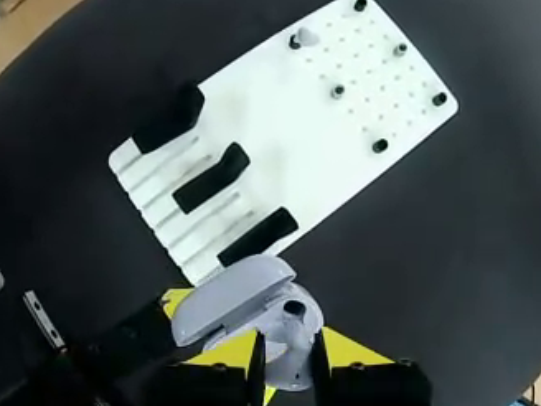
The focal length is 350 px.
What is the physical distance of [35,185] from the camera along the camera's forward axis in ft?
0.970

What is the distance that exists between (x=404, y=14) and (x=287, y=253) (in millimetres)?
269

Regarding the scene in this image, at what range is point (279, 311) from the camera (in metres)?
0.113

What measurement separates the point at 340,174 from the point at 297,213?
50mm

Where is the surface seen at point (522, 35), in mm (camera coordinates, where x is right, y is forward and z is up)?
(302, 308, 209)

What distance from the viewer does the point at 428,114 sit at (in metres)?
0.295

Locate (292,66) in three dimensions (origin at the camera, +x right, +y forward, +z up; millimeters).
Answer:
(18, 294, 121)

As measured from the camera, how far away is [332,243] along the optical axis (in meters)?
0.296

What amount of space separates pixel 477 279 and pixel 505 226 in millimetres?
63

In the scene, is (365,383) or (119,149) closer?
(365,383)

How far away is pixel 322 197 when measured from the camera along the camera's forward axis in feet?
0.956

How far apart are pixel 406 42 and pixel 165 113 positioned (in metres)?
0.234

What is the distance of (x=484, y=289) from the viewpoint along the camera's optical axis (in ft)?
0.976

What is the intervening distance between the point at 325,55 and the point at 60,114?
0.873 ft

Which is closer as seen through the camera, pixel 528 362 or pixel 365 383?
pixel 365 383

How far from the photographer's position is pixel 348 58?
29.6cm

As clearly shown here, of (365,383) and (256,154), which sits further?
(256,154)

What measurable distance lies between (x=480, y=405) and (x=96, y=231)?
0.446 meters

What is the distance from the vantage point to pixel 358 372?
82 mm

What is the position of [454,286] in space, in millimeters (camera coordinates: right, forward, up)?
(176, 297, -81)

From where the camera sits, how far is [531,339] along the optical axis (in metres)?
0.296
